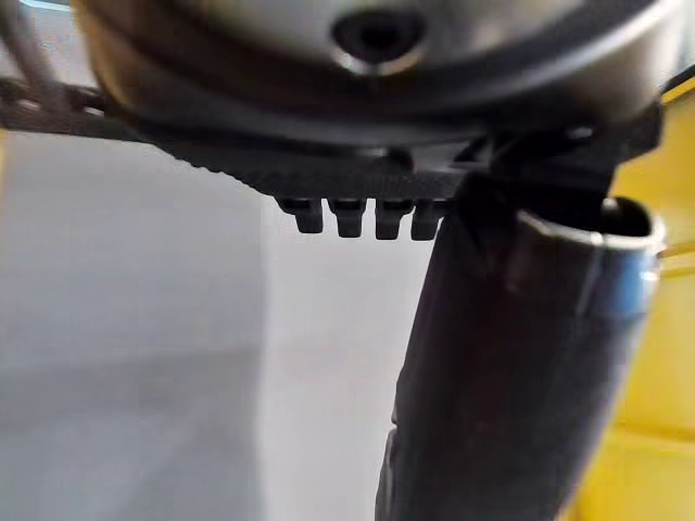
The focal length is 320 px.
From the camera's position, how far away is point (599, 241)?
0.121ft

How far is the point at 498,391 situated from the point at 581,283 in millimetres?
19

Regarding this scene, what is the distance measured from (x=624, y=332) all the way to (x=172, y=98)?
0.210 feet

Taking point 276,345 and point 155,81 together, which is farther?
point 276,345

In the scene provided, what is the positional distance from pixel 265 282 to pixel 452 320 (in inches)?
27.54

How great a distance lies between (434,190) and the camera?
0.197 feet

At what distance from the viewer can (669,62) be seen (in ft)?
0.127

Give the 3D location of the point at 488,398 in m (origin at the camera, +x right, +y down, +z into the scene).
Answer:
(0.019, 0.018, 0.048)

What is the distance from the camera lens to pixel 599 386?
0.042m

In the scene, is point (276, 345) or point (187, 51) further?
point (276, 345)

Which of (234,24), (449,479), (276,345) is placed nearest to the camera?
(234,24)

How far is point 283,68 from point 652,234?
0.049 meters

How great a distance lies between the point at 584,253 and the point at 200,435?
2.450 feet

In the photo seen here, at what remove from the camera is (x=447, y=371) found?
5.2 cm

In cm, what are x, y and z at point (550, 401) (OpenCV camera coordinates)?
(2.6, 1.7, 4.4)

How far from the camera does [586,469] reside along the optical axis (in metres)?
0.049

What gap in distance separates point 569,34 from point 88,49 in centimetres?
5.6

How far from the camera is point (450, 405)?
52 millimetres

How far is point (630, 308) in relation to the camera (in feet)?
0.128

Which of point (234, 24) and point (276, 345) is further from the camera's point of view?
point (276, 345)

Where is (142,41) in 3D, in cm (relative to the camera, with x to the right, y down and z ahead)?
(-2.5, -2.7, 3.6)

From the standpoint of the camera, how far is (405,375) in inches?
2.48

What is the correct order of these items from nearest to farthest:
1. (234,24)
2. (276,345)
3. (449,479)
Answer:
1. (234,24)
2. (449,479)
3. (276,345)
